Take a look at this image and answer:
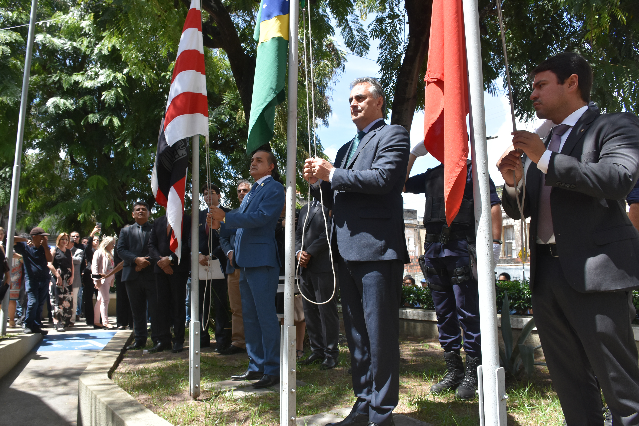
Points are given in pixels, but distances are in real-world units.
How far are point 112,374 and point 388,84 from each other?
19.1 feet

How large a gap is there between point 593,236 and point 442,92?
94 cm

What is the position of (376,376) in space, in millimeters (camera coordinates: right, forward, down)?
(336, 2848, 956)

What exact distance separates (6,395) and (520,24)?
26.5 feet

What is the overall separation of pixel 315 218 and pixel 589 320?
3.57 meters

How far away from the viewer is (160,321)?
636cm

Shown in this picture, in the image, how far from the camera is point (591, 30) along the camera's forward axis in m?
4.70

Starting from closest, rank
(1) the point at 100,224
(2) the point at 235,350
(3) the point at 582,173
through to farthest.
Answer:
(3) the point at 582,173 < (2) the point at 235,350 < (1) the point at 100,224

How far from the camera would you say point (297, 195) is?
13195 mm

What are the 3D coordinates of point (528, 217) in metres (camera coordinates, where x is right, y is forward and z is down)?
(1.14, 2.65, 0.02)

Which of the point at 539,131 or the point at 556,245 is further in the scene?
the point at 539,131

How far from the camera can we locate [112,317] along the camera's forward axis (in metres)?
14.2

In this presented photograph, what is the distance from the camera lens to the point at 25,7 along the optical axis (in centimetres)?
1345

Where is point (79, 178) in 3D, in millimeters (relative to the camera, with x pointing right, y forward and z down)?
(-7561, 15312, -1097)

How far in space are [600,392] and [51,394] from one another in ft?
16.9

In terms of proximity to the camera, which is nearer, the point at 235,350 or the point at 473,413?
the point at 473,413

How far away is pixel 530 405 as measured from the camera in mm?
3445

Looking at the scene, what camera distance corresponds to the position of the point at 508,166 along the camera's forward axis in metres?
2.40

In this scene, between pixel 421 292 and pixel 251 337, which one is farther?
pixel 421 292

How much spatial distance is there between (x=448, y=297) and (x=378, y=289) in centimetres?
132

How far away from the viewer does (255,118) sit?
128 inches

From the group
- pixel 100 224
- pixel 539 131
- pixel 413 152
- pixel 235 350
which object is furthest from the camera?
pixel 100 224

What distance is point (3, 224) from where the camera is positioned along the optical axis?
23.7 m
